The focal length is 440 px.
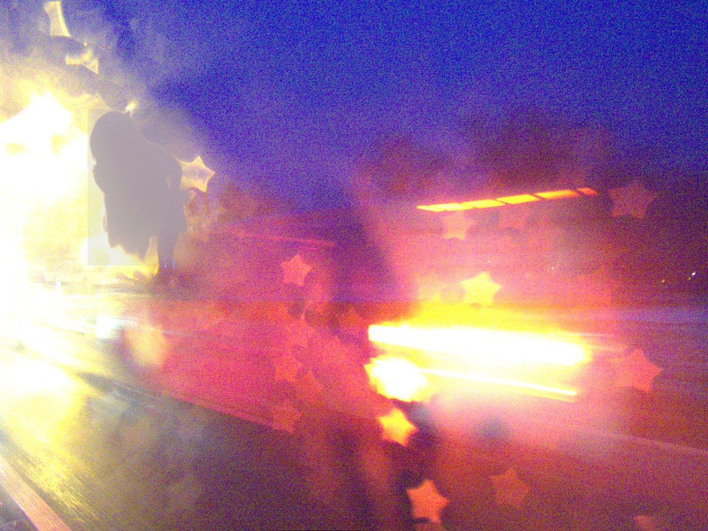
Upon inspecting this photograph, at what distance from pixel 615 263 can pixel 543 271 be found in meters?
0.31

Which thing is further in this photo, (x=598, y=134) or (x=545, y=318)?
(x=545, y=318)

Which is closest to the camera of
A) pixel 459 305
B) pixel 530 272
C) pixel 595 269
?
pixel 595 269

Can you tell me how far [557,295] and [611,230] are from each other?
0.36 meters

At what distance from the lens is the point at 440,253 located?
8.28 ft

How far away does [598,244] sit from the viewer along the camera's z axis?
82.8 inches

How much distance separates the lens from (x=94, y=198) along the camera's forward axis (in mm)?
63739

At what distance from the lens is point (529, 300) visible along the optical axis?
222 cm

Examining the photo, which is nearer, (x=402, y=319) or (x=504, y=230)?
(x=504, y=230)

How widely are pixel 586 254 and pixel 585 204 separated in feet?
0.76

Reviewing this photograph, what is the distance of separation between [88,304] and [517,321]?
95.1 feet

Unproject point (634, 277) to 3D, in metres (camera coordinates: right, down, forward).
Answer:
(1.22, 0.05, 2.00)

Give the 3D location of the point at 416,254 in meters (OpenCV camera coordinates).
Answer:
(0.36, -0.06, 2.62)

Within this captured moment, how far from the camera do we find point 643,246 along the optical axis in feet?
6.13

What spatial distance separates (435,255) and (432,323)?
0.38 m

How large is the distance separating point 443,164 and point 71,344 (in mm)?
12602

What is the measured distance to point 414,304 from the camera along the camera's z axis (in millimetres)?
2556

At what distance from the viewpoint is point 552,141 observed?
6.99 feet

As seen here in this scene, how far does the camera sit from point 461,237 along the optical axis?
8.17 feet

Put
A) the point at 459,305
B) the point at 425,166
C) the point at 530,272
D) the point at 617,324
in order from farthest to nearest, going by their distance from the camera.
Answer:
the point at 425,166
the point at 459,305
the point at 530,272
the point at 617,324

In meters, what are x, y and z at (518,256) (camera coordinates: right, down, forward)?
(0.84, -0.04, 2.32)

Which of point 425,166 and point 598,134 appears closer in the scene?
point 598,134

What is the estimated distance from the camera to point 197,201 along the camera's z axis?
234ft
